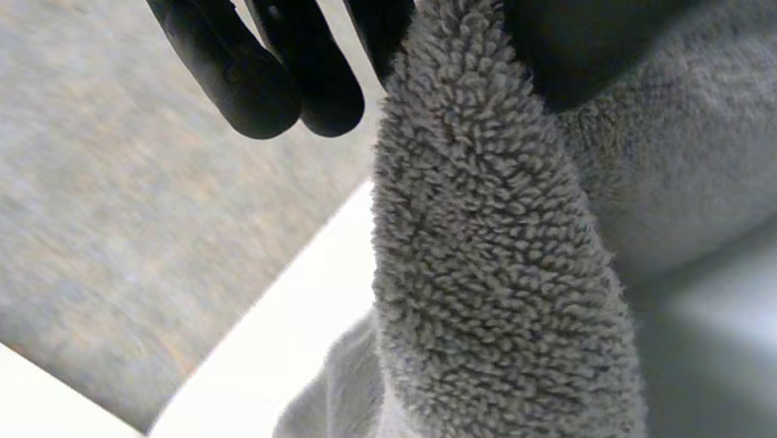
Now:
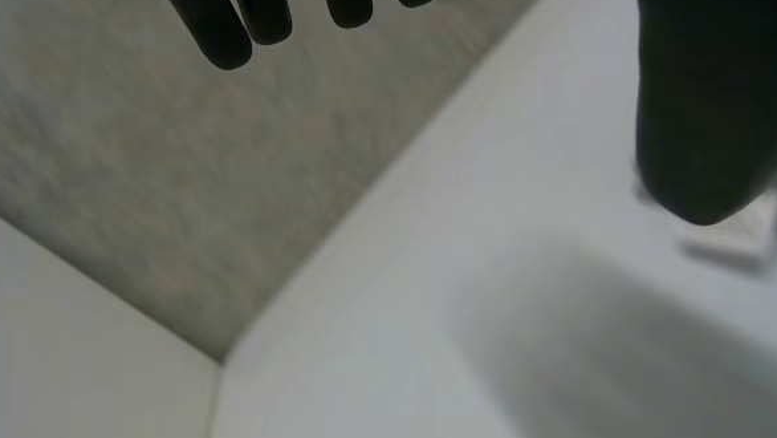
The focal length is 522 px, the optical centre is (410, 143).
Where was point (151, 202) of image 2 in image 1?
[69, 242]
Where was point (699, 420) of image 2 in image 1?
out of view
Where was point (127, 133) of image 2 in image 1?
[45, 162]
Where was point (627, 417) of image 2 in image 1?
out of view
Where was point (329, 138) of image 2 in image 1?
[278, 172]
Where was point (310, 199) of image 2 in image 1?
[256, 240]
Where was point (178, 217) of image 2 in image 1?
[100, 259]
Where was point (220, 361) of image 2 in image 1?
[144, 431]
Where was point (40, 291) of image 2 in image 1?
out of view
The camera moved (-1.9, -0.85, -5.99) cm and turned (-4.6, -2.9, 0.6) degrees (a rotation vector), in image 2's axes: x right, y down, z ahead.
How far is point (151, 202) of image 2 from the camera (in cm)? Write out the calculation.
In image 1: (69, 242)
Lens distortion: small
Without the rotation = (69, 242) rotated by (4.6, 2.9, -0.6) degrees = (110, 200)
Shift in x = 110 - 151 = -41 px
Pixels from centre = 110 - 410 = -300 px
Depth = (focal length * move right - pixels from centre * move ahead) / shift = (522 * (-1.9) - (-300) * (-5.99)) / (-41) = (-991.8 - 1797) / (-41) = -2788.8 / (-41) = 68.0 cm
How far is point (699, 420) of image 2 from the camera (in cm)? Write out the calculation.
In image 1: out of view, so can't triangulate
Depth ~ 23.4 cm
